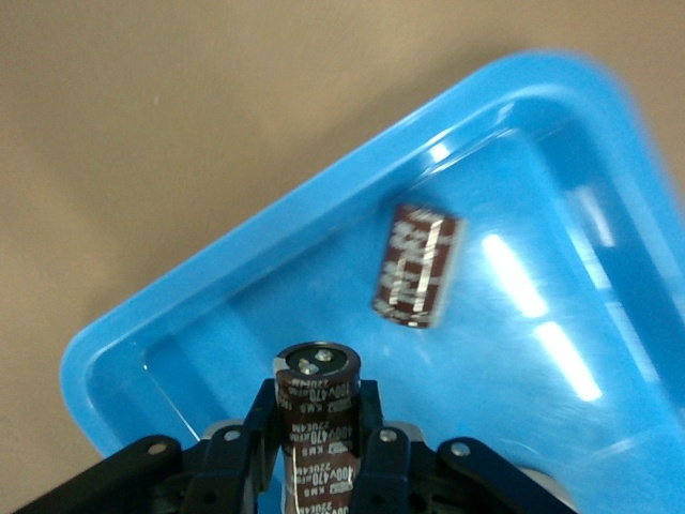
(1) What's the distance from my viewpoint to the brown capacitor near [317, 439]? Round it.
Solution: Close to 13 cm.
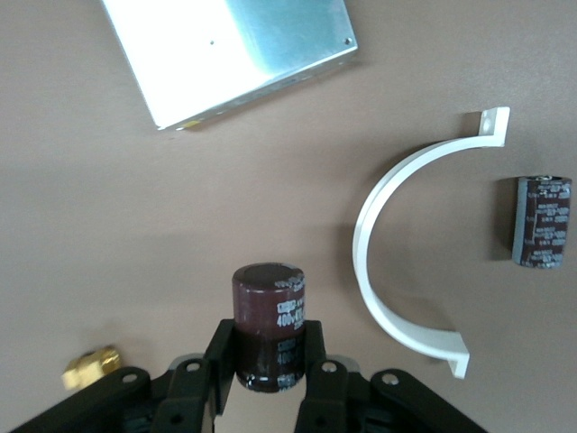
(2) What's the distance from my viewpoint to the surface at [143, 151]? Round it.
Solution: Close to 26 cm.
